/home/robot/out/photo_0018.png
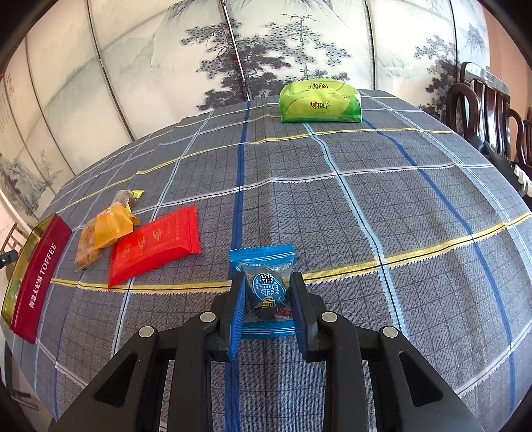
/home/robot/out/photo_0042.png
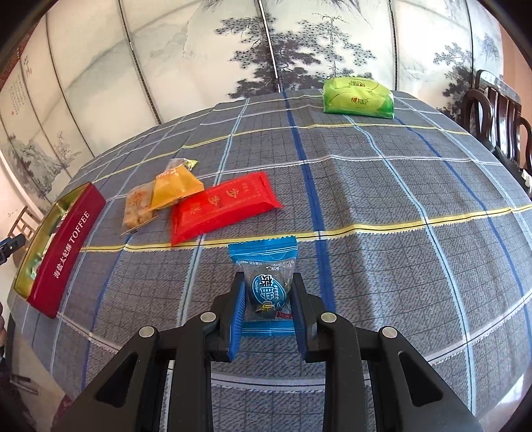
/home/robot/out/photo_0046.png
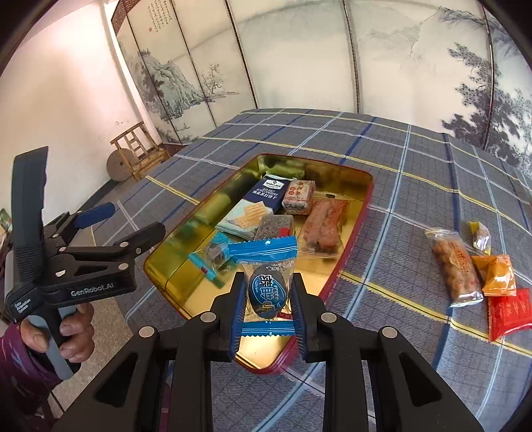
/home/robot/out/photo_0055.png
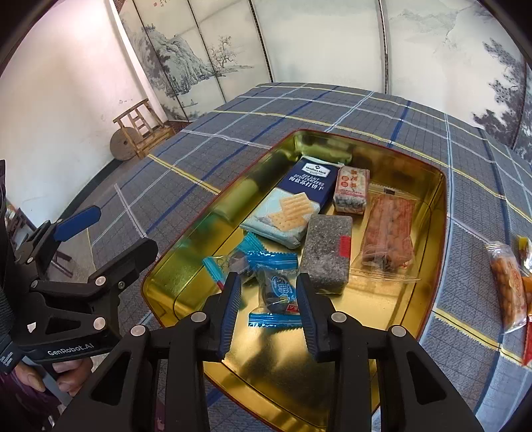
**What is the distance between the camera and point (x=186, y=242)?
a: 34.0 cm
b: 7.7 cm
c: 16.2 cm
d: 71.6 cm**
c: 16.2 cm

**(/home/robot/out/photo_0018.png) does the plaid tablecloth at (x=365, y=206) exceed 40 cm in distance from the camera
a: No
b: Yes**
a: No

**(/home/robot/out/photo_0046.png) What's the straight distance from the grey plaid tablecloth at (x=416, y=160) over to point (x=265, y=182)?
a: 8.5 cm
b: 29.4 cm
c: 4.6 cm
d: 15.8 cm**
b: 29.4 cm

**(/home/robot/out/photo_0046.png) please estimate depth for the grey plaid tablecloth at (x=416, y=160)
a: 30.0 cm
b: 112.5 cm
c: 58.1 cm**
a: 30.0 cm

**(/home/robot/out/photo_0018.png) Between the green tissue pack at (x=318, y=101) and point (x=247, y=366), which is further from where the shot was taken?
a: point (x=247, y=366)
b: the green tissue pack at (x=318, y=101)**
b: the green tissue pack at (x=318, y=101)

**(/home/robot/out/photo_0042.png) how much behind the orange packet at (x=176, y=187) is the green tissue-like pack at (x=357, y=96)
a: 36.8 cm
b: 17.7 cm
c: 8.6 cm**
c: 8.6 cm

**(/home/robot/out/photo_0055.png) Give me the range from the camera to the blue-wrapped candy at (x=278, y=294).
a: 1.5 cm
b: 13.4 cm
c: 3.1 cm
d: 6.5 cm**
b: 13.4 cm

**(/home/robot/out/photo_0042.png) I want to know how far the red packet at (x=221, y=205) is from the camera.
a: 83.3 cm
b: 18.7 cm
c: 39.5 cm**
b: 18.7 cm

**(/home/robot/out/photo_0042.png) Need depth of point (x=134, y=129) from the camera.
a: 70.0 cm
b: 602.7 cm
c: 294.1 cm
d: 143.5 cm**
a: 70.0 cm

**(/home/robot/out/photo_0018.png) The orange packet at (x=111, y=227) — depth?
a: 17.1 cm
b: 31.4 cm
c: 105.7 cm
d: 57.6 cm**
a: 17.1 cm

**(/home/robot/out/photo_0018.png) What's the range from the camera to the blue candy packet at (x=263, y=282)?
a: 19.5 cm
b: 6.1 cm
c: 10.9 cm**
c: 10.9 cm

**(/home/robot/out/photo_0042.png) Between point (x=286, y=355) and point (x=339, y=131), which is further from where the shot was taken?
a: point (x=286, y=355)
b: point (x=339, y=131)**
b: point (x=339, y=131)

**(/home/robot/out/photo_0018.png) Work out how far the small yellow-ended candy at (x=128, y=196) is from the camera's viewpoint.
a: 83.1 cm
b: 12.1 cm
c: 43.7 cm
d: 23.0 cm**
d: 23.0 cm

